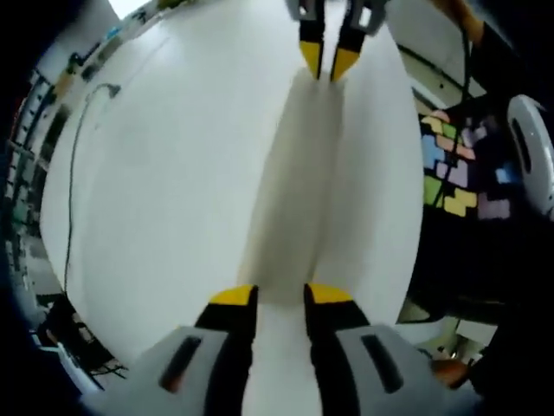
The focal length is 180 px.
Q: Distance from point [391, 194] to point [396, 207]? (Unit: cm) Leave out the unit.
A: 1.4
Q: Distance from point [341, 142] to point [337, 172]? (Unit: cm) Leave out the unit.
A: 3.5
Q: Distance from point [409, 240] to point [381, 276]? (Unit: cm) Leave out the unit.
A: 4.8
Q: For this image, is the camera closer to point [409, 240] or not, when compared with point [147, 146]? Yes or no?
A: yes
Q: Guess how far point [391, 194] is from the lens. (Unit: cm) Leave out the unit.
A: 16.1
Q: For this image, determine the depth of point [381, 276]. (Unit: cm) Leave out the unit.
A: 14.8
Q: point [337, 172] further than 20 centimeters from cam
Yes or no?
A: no
